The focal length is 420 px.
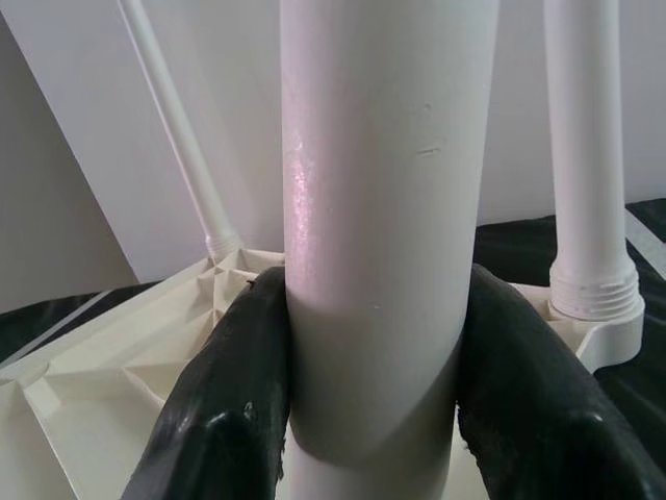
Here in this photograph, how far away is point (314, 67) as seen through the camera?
2.44 inches

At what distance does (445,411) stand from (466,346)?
0.51 inches

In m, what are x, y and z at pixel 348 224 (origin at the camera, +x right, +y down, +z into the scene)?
(0.002, -0.003, 0.064)

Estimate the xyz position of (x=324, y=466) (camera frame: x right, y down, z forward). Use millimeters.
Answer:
(-2, 40, 76)

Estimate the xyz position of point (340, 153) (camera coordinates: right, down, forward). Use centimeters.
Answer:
(0.1, -1.3, 6.3)

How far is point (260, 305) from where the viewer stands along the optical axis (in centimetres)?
7.2

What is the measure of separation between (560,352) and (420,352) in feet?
0.066

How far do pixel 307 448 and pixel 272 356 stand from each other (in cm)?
2.4

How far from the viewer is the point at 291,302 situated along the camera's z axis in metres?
0.074

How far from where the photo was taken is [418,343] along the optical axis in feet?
0.219

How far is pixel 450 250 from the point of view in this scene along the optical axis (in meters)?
0.067

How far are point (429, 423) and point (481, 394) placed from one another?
1.2 cm

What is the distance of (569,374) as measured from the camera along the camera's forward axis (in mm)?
58

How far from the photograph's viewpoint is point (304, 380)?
74 mm

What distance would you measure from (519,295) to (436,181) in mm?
27

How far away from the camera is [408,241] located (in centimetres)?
6.4

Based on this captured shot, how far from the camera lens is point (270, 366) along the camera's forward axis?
0.207 ft
